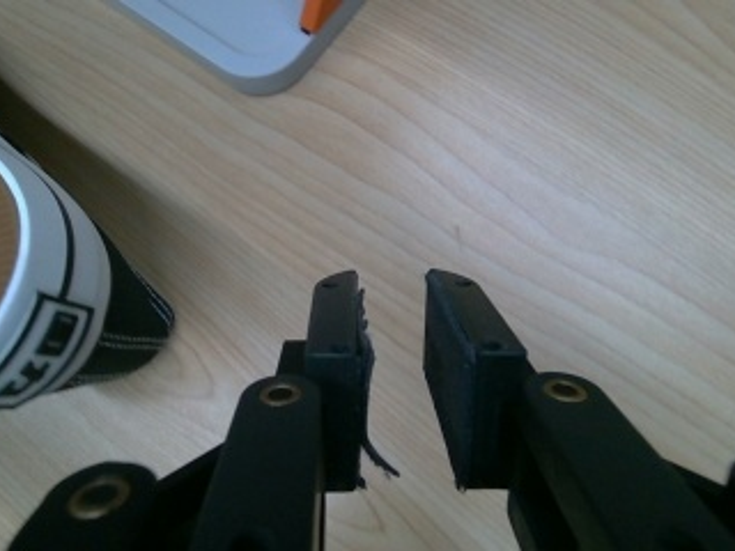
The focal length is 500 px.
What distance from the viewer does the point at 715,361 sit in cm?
17.8

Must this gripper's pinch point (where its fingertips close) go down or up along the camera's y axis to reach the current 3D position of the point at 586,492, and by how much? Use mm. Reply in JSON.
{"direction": "down", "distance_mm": 17}

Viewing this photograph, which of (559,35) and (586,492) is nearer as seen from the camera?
(586,492)

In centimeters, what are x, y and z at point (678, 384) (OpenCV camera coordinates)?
(10.8, 3.8, 17.6)

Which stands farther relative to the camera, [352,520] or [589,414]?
[352,520]

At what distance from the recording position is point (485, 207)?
190 mm

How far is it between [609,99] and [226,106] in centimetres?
15.3

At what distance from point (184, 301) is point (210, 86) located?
0.090 metres

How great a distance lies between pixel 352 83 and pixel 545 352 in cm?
12.8

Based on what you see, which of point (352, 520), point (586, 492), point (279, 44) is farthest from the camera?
point (279, 44)

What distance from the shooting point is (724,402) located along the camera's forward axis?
0.175 metres

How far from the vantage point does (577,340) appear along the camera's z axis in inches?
7.09

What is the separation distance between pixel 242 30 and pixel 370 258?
10.5 cm

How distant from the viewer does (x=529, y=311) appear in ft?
0.599

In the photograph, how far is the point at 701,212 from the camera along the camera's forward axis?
188 mm

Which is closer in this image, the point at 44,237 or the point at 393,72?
the point at 44,237

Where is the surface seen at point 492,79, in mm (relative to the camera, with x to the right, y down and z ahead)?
(50, -79, 201)

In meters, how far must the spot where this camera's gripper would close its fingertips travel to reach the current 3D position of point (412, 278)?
0.074

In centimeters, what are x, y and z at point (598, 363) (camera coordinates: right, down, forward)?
(8.1, 3.1, 17.8)

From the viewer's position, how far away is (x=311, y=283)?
187 mm

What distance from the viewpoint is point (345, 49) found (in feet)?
0.673

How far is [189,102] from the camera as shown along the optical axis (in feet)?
0.666

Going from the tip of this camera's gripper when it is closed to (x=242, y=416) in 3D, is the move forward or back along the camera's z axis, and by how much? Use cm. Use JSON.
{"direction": "back", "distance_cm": 4.6}

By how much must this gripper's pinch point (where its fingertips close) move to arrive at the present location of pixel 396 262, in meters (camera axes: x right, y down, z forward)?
(0.006, -0.011, 0.075)

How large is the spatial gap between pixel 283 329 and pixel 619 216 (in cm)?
13.1

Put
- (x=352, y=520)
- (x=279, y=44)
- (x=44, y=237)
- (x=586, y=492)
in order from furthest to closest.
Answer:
(x=279, y=44), (x=352, y=520), (x=44, y=237), (x=586, y=492)

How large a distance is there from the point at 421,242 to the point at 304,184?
51mm
